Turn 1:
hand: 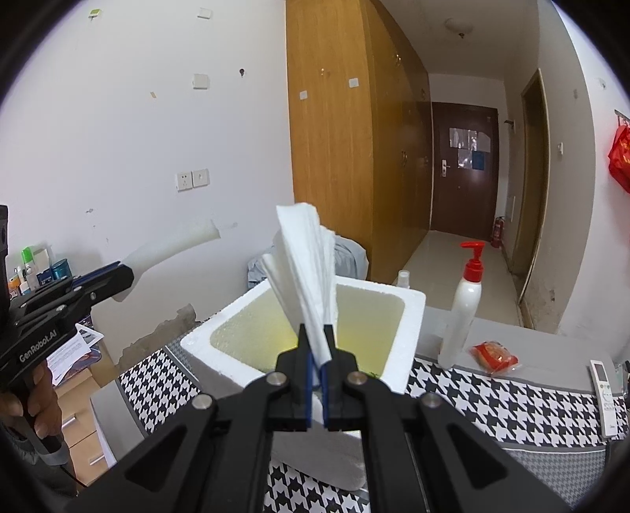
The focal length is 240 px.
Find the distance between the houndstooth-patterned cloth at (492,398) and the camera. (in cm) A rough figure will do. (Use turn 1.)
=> 24 centimeters.
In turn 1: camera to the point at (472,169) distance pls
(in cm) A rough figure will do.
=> 276 centimeters.
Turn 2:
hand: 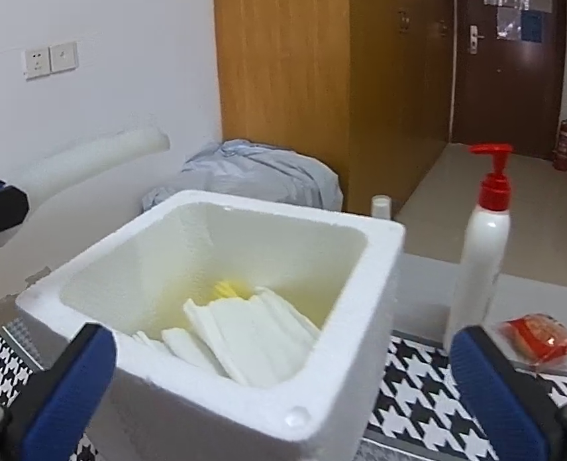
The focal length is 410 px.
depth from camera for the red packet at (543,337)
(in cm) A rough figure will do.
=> 33 centimeters.
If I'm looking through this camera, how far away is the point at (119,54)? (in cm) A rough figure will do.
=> 116 centimeters.
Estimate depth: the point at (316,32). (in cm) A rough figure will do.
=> 131 centimeters.
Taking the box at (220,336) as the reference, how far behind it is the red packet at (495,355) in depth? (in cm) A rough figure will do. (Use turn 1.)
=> 9 centimeters.
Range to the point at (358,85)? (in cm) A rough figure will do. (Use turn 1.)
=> 108 centimeters.
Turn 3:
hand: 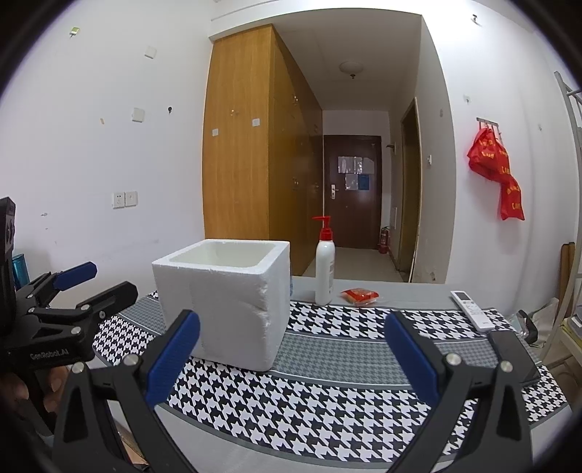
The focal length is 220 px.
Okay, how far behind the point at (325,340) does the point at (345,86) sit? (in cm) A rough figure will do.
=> 211 centimeters.
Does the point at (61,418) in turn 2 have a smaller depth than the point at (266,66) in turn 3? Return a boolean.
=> True
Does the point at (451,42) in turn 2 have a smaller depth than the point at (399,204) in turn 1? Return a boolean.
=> False
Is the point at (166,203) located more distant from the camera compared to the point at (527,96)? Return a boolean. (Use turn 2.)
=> False
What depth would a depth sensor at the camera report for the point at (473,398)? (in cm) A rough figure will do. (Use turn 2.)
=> 9 centimeters.
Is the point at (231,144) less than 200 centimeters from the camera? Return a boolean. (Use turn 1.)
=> True
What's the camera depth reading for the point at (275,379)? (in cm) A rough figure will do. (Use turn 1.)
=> 8 centimeters.
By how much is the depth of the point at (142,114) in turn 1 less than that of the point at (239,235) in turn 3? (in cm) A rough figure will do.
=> 101 centimeters.
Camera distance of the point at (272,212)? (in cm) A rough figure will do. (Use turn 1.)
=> 151 centimeters.
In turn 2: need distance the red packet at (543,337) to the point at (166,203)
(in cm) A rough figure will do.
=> 37 centimeters.
